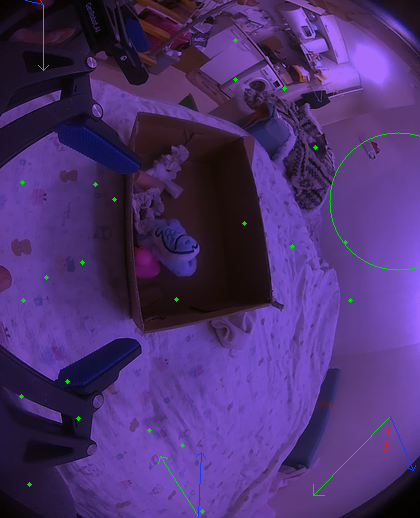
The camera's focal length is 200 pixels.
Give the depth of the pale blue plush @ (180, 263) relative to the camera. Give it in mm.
~249 mm
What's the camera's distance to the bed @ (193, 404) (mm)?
~284 mm
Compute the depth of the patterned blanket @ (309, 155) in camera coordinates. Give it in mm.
~719 mm
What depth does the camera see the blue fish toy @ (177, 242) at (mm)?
~238 mm
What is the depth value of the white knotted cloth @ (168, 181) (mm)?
~305 mm
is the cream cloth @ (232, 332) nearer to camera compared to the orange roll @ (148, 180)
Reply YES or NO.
NO
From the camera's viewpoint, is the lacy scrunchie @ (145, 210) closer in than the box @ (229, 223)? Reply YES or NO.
YES
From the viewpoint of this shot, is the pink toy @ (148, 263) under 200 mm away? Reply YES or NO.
NO
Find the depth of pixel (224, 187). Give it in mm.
~348 mm
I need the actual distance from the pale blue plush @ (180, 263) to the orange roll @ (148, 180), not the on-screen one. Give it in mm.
~138 mm
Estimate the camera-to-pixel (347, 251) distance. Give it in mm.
~1283 mm
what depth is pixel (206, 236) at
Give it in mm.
~348 mm
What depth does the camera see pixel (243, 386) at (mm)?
~394 mm
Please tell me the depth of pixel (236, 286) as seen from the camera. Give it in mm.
~331 mm
